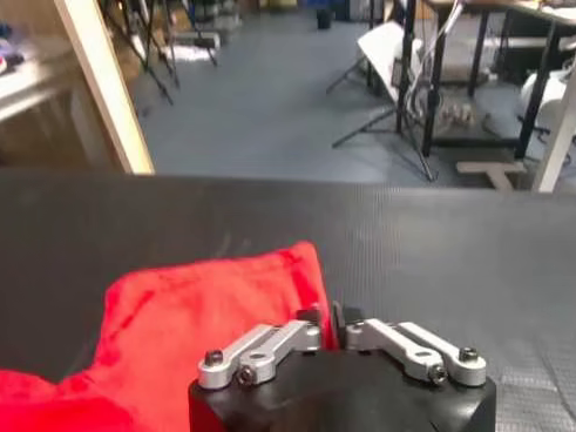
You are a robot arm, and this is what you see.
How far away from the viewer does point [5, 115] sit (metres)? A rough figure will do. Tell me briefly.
The z-distance from the camera to point [5, 115] is 0.80m.
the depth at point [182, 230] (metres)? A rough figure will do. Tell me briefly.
The camera sees point [182, 230] at a depth of 0.33m.
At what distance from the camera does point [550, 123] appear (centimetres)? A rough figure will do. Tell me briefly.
From where the picture was taken, point [550, 123] is about 213cm away.
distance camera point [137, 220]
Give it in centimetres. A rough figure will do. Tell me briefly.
Point [137, 220] has a depth from the camera of 34cm.
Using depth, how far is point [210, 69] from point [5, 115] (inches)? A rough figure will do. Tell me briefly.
The direct distance between point [210, 69] and point [5, 115] works out to 129in.
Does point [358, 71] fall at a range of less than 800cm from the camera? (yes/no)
yes
